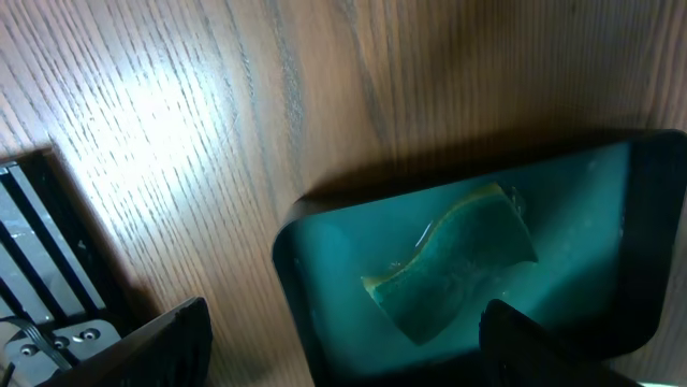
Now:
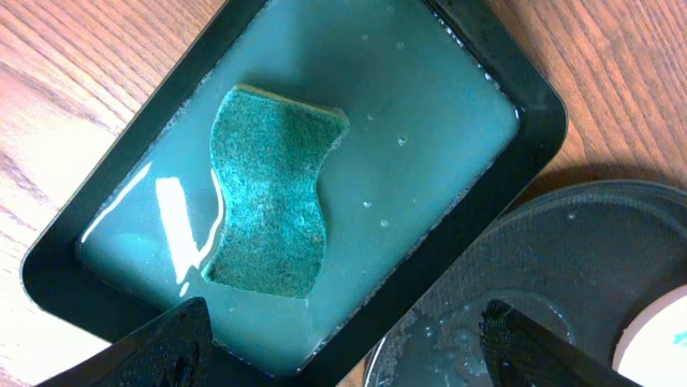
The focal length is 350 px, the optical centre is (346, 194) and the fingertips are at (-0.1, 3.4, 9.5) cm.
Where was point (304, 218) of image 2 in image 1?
[462, 295]
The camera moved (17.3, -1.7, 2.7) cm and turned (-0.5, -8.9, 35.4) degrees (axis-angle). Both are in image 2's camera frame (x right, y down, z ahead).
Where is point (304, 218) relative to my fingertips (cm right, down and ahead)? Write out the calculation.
Same point in image 1: (462, 295)
Lens distortion: small
Without the rotation = (462, 295) rotated by (0.5, 8.9, -35.4) degrees = (563, 190)
Shift in x = 563 - 304 = 259 px
Pixels from centre = 563 - 346 = 217 px
Depth = (focal length * move right - pixels from centre * move ahead) / shift = (350 * 17.3 - 217 * 2.7) / 259 = (6055 - 585.9) / 259 = 5469.1 / 259 = 21.1 cm
Right of the camera = (x - centre x) * depth / focal length = (304 - 346) * 21.1 / 350 = -2.5 cm
Down from the camera = (y - centre y) * depth / focal length = (218 - 194) * 21.1 / 350 = 1.4 cm
From the fingertips = (right, down, depth) - fingertips = (-2.5, 1.4, 21.1) - (-0.1, 3.4, 9.5) = (-2.4, -2.0, 11.6) cm
Between the fingers? no
